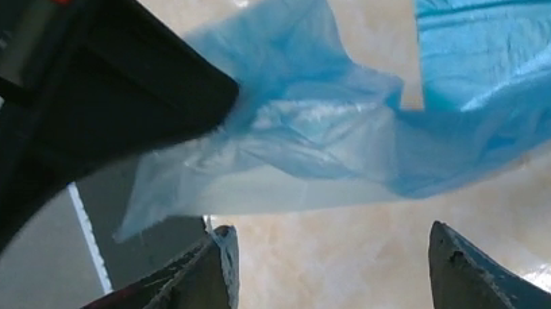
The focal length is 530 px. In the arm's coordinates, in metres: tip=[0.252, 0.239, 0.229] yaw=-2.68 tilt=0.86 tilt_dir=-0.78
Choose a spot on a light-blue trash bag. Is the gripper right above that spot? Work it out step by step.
Light-blue trash bag: pixel (496, 53)
Where the gripper would land: (451, 174)
Offset right in the image ≈ 0.026 m
Offset up in the image ≈ 0.079 m
Image right, in the arm's axes = (cos(yaw), sin(yaw)) = (cos(-2.68), sin(-2.68)) = (-0.895, -0.445)
Image up, in the arm's axes = (-sin(yaw), cos(yaw)) = (0.445, -0.895)
Move = offset right * image right + offset up * image up = 0.026 * (-0.895, -0.445) + 0.079 * (0.445, -0.895) = (0.012, -0.082) m
Goal = tip + move = (0.252, 0.239) + (0.012, -0.082) = (0.264, 0.157) m
Distance to move = sqrt(0.012^2 + (-0.082)^2) = 0.083 m
Lined up (within 0.02 m)? 0.083 >= 0.02, so no
